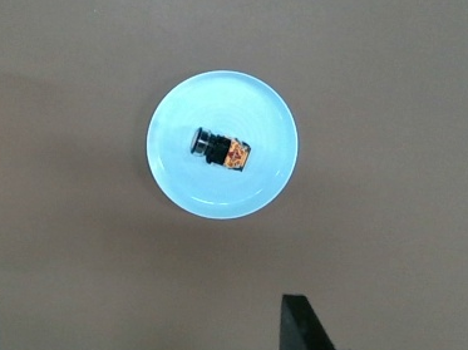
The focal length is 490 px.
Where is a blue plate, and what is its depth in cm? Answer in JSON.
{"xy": [231, 103], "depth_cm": 60.6}
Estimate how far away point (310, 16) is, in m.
0.591
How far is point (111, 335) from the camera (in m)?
0.656
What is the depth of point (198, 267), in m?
0.640
